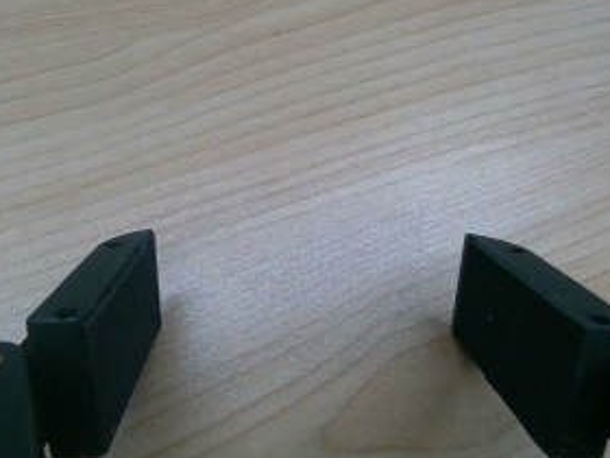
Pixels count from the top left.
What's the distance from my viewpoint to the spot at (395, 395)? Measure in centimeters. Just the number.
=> 10.3
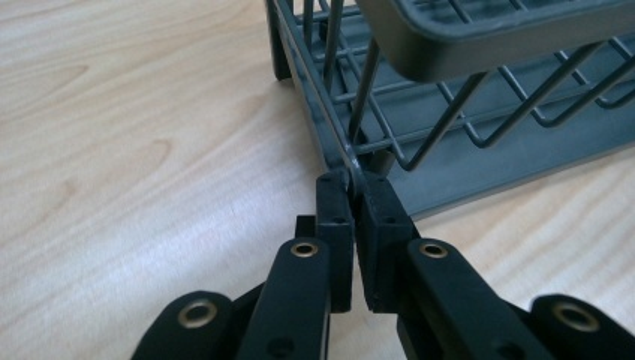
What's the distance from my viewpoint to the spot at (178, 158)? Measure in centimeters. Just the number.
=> 14.8
